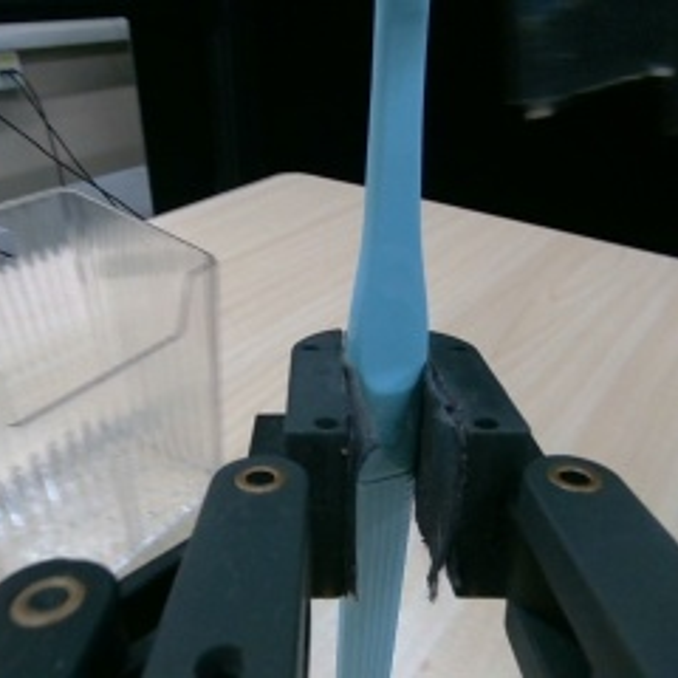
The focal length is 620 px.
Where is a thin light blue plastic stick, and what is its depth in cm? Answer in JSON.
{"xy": [385, 326], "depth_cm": 8.9}
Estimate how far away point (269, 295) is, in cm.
42.4
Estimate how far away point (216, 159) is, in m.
1.454
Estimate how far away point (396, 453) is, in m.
0.091
